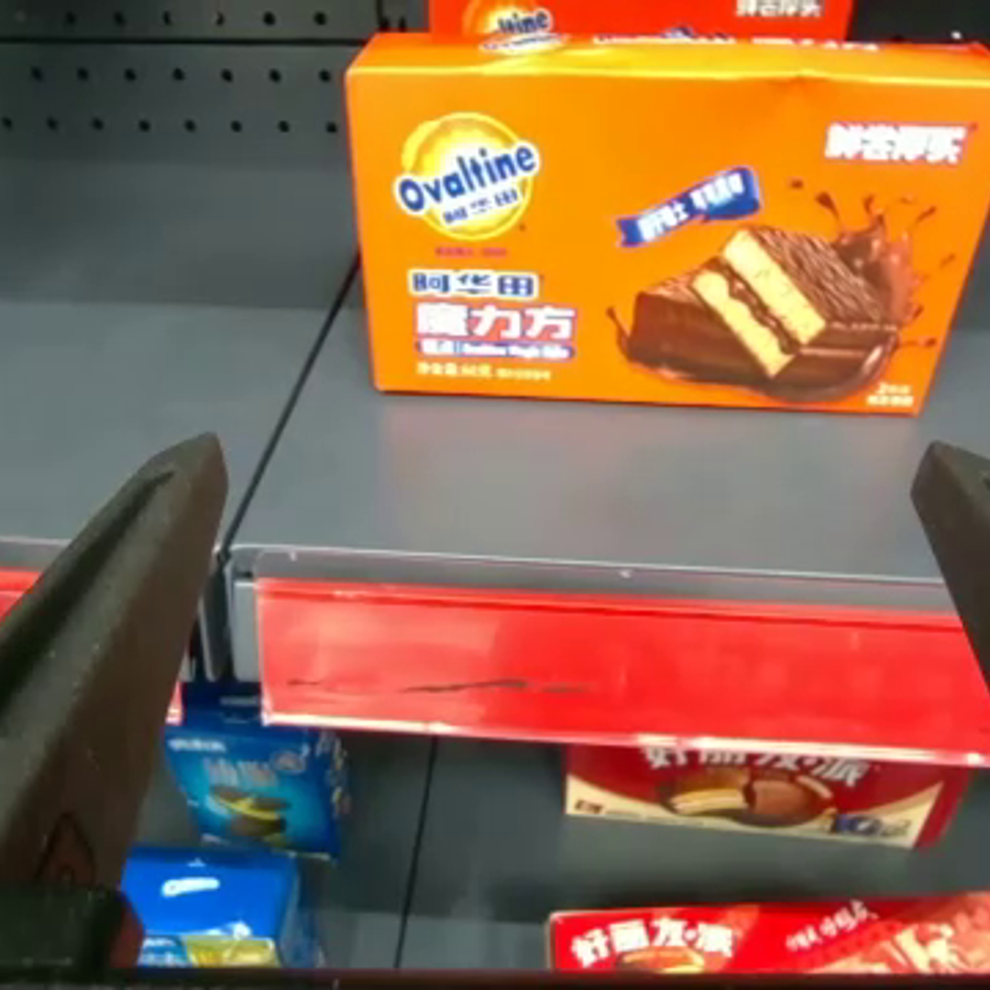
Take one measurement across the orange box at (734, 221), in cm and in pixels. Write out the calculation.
True span ≈ 18.4 cm
Edges: (359, 206), (980, 232)
Apparent span = √((980 - 359)² + (232 - 206)²) = 622 px
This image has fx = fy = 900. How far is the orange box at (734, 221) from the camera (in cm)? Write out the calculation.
Depth = focal length · true span / apparent span = 900 · 18.4 / 622 = 26.6 cm
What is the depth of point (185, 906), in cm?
47.4
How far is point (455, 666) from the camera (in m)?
0.249
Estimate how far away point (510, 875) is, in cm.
60.8
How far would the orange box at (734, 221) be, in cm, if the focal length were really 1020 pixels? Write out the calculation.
Depth = focal length · true span / apparent span = 1020 · 18.4 / 622 = 30.2 cm
